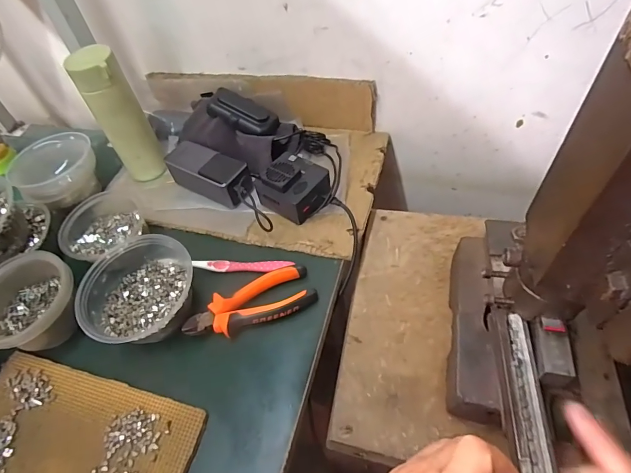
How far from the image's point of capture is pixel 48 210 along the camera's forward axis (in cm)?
51.9

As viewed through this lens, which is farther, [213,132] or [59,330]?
[213,132]

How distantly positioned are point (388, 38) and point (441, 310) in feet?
1.107

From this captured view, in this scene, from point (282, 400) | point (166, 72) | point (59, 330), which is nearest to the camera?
point (282, 400)

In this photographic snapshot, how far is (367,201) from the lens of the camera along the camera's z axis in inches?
20.73

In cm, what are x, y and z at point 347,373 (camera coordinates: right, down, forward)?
(3.3, 14.7, 42.2)

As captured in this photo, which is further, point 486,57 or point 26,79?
point 26,79

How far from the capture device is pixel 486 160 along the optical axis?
617mm

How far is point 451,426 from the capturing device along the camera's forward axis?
1.261ft

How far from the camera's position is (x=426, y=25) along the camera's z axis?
1.567ft

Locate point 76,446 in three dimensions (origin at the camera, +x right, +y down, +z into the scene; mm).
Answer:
(-242, 213, 372)

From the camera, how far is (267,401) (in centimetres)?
38.8

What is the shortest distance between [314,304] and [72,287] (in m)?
0.286

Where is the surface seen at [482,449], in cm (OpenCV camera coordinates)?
(10.3, 13.3, 25.6)

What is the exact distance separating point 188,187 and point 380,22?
34.1 cm

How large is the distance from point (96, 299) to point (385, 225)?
0.377 metres

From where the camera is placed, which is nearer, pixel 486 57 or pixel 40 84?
pixel 486 57

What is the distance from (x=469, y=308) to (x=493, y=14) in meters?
0.322

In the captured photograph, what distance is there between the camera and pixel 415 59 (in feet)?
1.686

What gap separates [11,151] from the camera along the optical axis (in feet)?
2.194

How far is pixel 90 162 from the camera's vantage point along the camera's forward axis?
562 millimetres

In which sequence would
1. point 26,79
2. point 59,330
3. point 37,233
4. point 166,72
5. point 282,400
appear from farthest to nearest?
1. point 26,79
2. point 166,72
3. point 37,233
4. point 59,330
5. point 282,400

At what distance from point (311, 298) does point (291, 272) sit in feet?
0.131
